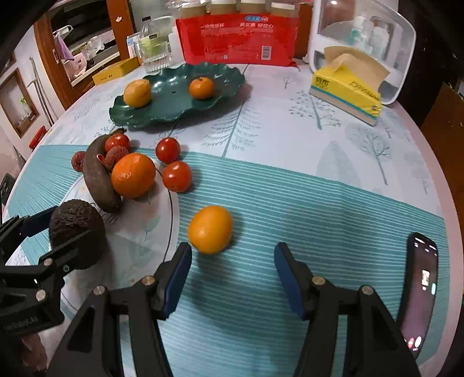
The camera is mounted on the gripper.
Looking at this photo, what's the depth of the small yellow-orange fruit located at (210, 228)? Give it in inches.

4.6 inches

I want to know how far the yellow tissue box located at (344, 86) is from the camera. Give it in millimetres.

205 millimetres

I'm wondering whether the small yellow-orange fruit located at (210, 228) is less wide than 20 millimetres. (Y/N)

N

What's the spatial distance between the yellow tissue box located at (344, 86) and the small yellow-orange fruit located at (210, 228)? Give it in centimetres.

30.1 centimetres

